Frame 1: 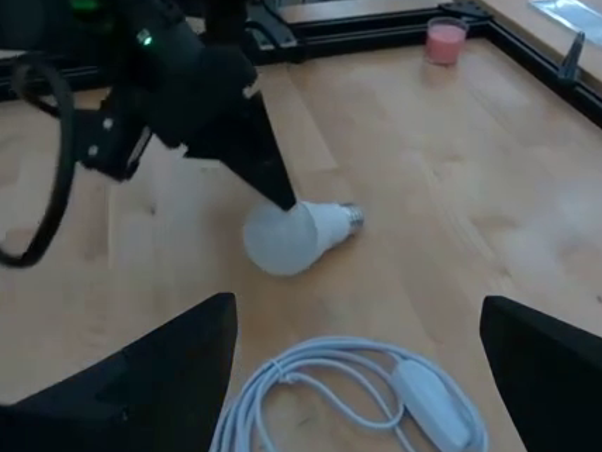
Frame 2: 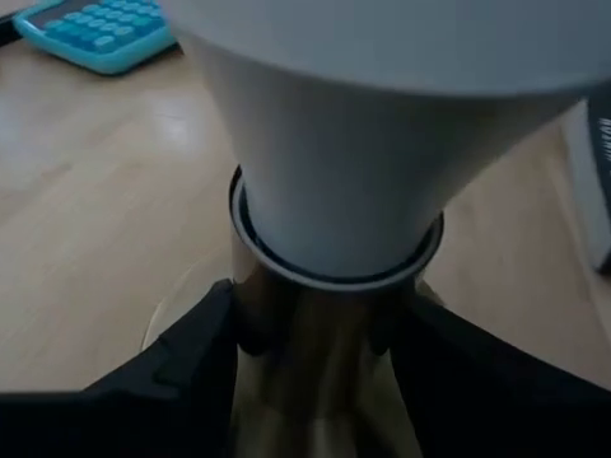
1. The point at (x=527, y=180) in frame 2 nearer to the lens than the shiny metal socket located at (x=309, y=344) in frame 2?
No
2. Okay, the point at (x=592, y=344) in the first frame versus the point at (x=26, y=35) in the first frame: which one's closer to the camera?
The point at (x=592, y=344) in the first frame
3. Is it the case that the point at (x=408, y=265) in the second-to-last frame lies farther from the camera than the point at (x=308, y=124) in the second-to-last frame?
No
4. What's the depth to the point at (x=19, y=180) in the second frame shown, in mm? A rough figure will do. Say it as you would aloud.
Two hundred fourteen millimetres
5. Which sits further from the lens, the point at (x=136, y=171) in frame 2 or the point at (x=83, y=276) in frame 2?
The point at (x=136, y=171) in frame 2
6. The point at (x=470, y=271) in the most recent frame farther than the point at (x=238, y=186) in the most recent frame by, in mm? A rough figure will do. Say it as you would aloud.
One hundred three millimetres
